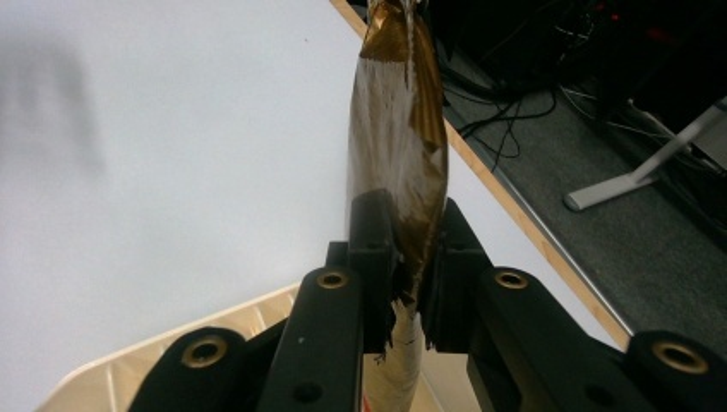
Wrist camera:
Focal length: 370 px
(1) Could you check if the packet at (398, 145) is closer to the camera than 40 mm?
[A] No
[B] Yes
Solution: [A] No
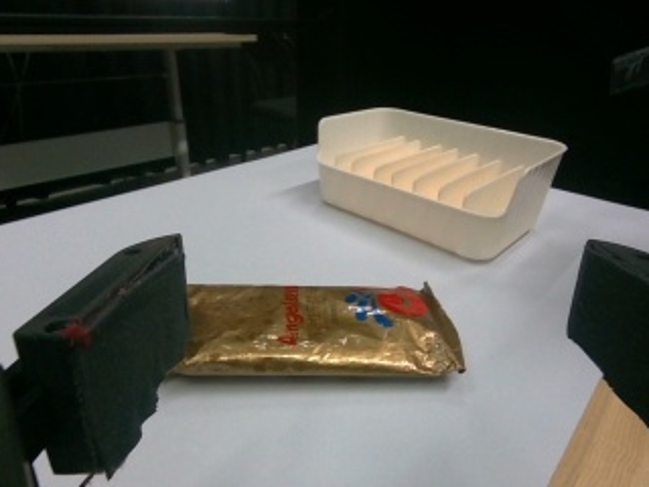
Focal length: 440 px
(2) Could you check if the tray at (437, 171) is closer to the camera than 700 mm?
[A] No
[B] Yes
Solution: [B] Yes
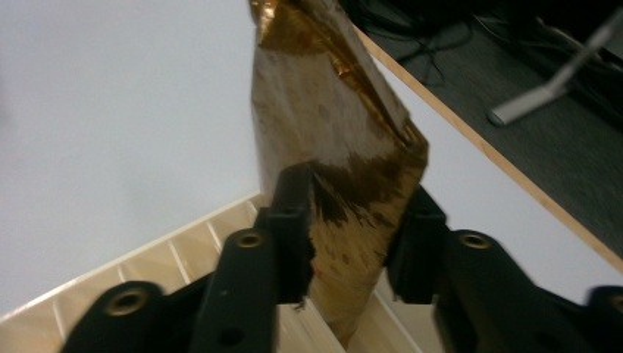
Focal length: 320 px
(3) Could you check if the brown packet at (331, 147) is closer to the camera than 40 mm?
[A] Yes
[B] No
Solution: [B] No
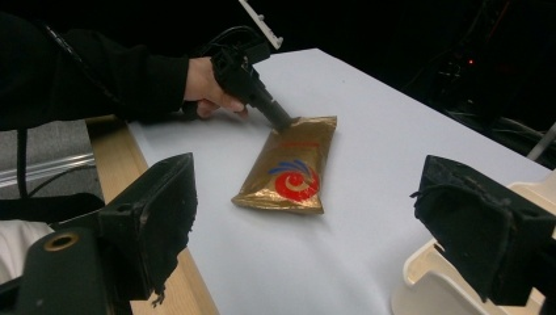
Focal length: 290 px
(4) Could you check if the packet at (293, 166) is closer to the camera than 500 mm?
[A] No
[B] Yes
Solution: [B] Yes
